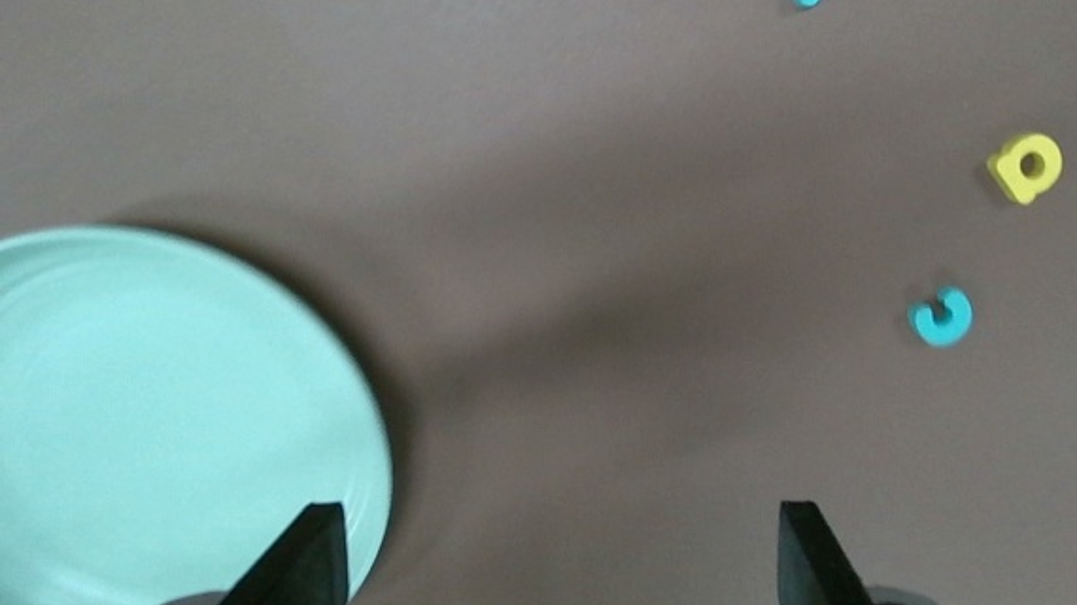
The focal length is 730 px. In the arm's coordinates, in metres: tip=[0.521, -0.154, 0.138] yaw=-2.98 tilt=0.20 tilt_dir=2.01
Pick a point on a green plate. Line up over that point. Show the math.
Green plate: at (182, 403)
Where the gripper would land: (565, 296)
Gap right in the picture ≈ -0.157 m
Gap up in the picture ≈ -0.037 m
Picture right, in the arm's axes = (cos(yaw), sin(yaw)) = (cos(-2.98), sin(-2.98)) = (-0.987, -0.161)
Picture up, in the arm's axes = (-sin(yaw), cos(yaw)) = (0.161, -0.987)
Move = gap right × picture right + gap up × picture up = -0.157 × (-0.987, -0.161) + (-0.037) × (0.161, -0.987) = (0.149, 0.062) m
Target = tip + move = (0.521, -0.154) + (0.149, 0.062) = (0.670, -0.092) m
Length of the move = √(0.149² + 0.062²) = 0.161 m
Lined up to begin with (within 0.02 m)? 0.161 ≥ 0.02, so no
